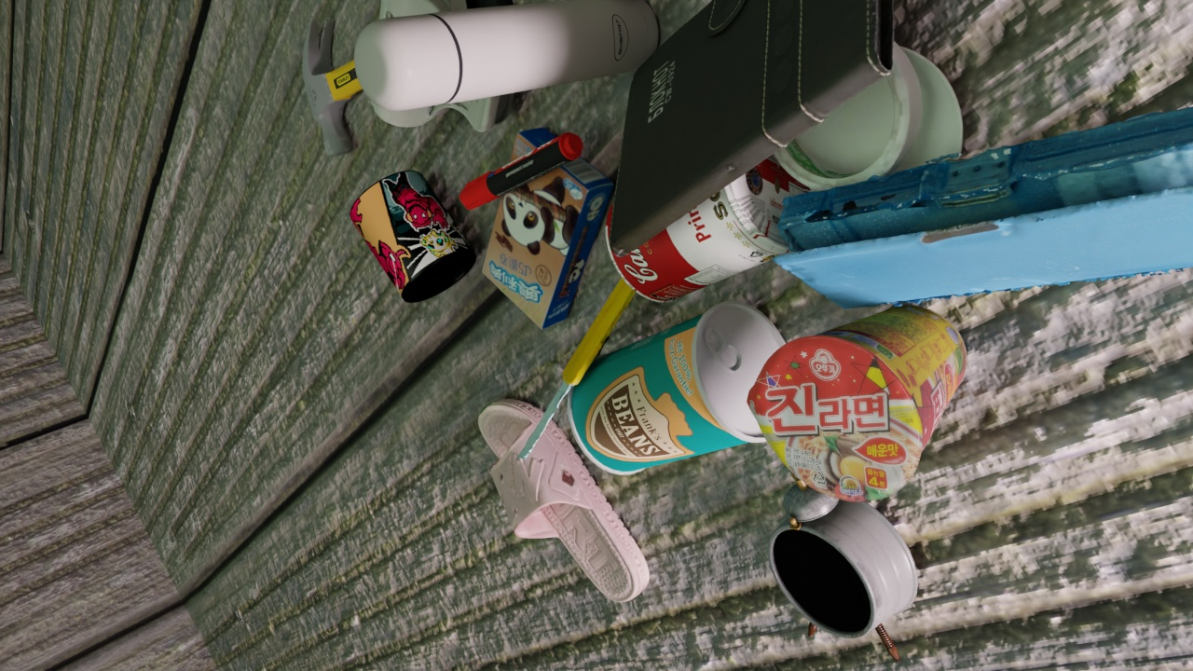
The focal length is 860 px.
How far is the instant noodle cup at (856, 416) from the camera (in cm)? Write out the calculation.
Opposite edges: (748, 393), (955, 393)
Real size ≈ 12.4 cm
Size in the image = 955 - 748 = 207 px
Distance from the camera = focal length × real size / size in the image = 860 × 12.4 / 207 = 51.5 cm
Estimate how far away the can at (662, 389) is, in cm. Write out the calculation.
Opposite edges: (569, 394), (784, 342)
Real size ≈ 16.5 cm
Size in the image = √((784 - 569)² + (394 - 342)²) = 221 px
Distance from the camera = focal length × real size / size in the image = 860 × 16.5 / 221 = 64.2 cm
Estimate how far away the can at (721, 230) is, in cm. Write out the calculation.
Opposite edges: (631, 288), (807, 188)
Real size ≈ 13.6 cm
Size in the image = √((807 - 631)² + (288 - 188)²) = 202 px
Distance from the camera = focal length × real size / size in the image = 860 × 13.6 / 202 = 57.9 cm
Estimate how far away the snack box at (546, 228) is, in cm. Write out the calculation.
Opposite edges: (584, 159), (538, 327)
Real size ≈ 14.9 cm
Size in the image = √((584 - 538)² + (327 - 159)²) = 174 px
Distance from the camera = focal length × real size / size in the image = 860 × 14.9 / 174 = 73.6 cm
